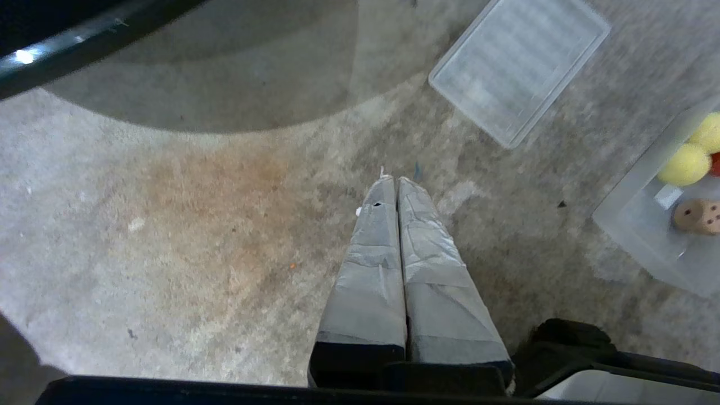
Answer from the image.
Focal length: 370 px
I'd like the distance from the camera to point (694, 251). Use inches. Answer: Approximately 23.1 inches.
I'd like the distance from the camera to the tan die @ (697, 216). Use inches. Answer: Approximately 22.1 inches.
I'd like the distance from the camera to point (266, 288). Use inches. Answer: Approximately 22.8 inches.
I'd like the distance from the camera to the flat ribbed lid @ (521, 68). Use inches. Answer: Approximately 23.6 inches.
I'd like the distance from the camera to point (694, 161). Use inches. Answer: Approximately 21.4 inches.
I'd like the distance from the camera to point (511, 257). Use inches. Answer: Approximately 23.4 inches.
